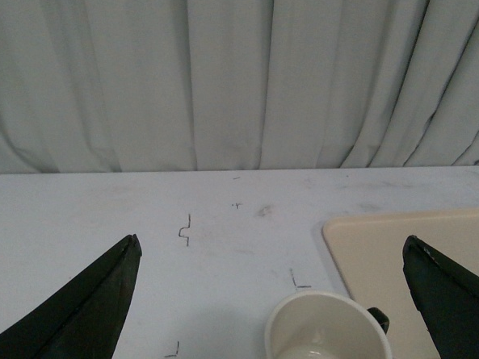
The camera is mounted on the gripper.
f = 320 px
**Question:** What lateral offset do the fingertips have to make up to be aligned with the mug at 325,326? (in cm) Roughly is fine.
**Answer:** 8 centimeters right, more or less.

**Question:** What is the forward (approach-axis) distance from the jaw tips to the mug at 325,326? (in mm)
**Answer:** About 109 millimeters along the axis.

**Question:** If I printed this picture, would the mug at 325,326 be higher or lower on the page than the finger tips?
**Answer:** In the picture, the mug at 325,326 appears lower than the finger tips.

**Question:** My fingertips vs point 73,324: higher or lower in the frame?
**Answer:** The fingertips are higher in the frame.

